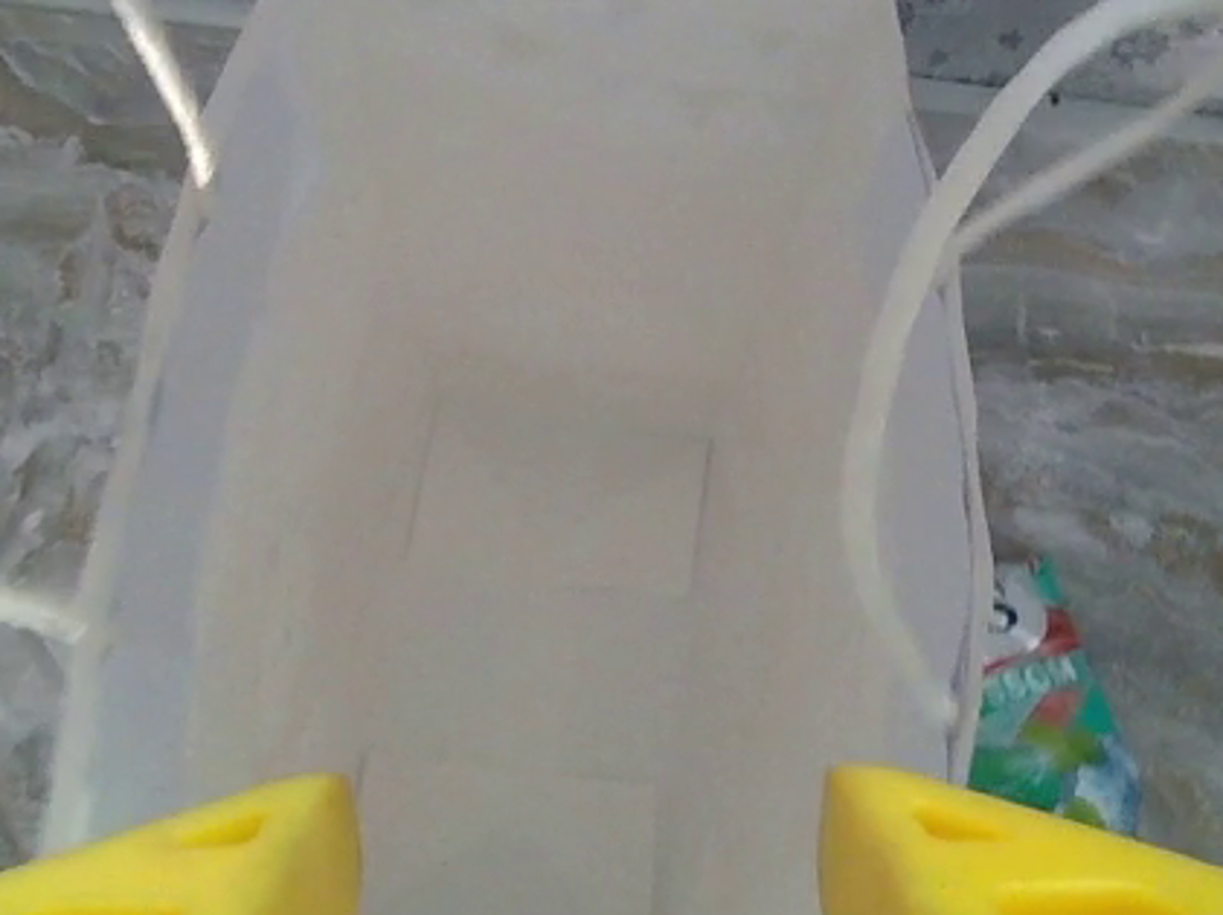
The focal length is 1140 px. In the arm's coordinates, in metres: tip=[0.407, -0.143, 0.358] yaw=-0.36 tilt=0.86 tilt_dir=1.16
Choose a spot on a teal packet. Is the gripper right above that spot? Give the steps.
Teal packet: at (1053, 750)
Going straight down, the gripper lands at: (528, 888)
Error right in the picture: about 0.180 m
Error up in the picture: about 0.042 m
Picture right, in the arm's axes = (cos(yaw), sin(yaw)) = (cos(-0.36), sin(-0.36)) = (0.936, -0.352)
Picture up, in the arm's axes = (-sin(yaw), cos(yaw)) = (0.352, 0.936)
Move = error right * picture right + error up * picture up = 0.180 * (0.936, -0.352) + 0.042 * (0.352, 0.936) = (0.183, -0.024) m
Goal = tip + move = (0.407, -0.143) + (0.183, -0.024) = (0.590, -0.167) m
Length of the move = sqrt(0.183^2 + (-0.024)^2) = 0.185 m
Lined up (within 0.02 m)? 0.185 >= 0.02, so no
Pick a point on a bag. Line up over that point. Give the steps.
Bag: at (541, 503)
Going straight down, the gripper lands at: (528, 888)
Error right in the picture: about 0.003 m
Error up in the picture: about 0.141 m
Picture right, in the arm's axes = (cos(yaw), sin(yaw)) = (cos(-0.36), sin(-0.36)) = (0.936, -0.352)
Picture up, in the arm's axes = (-sin(yaw), cos(yaw)) = (0.352, 0.936)
Move = error right * picture right + error up * picture up = 0.003 * (0.936, -0.352) + 0.141 * (0.352, 0.936) = (0.052, 0.131) m
Goal = tip + move = (0.407, -0.143) + (0.052, 0.131) = (0.459, -0.012) m
Length of the move = sqrt(0.052^2 + 0.131^2) = 0.141 m
Lined up to begin with (within 0.02 m)? 0.141 >= 0.02, so no
